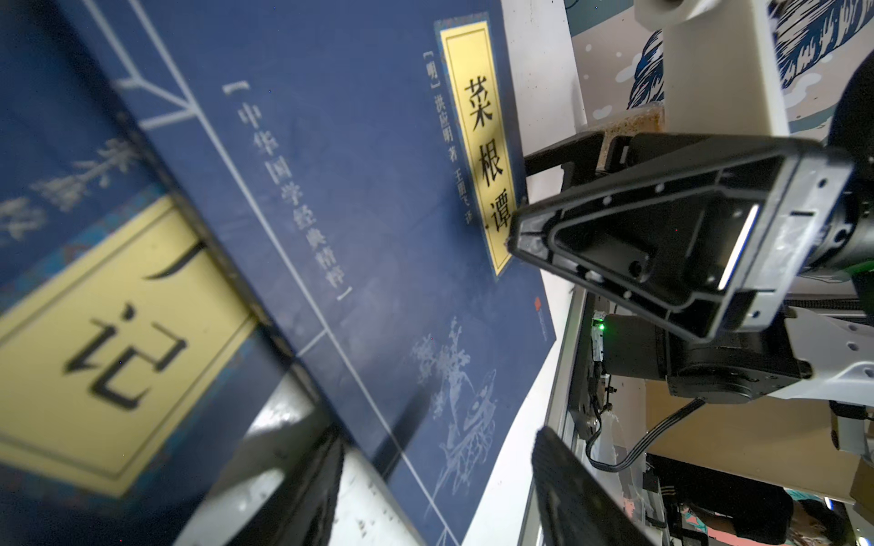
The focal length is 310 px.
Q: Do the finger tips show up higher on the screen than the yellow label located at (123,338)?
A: No
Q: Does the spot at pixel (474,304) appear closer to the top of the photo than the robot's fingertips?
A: Yes
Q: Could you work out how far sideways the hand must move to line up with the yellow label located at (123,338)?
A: Left 5.6 cm
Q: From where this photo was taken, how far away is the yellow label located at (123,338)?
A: 5.4 cm
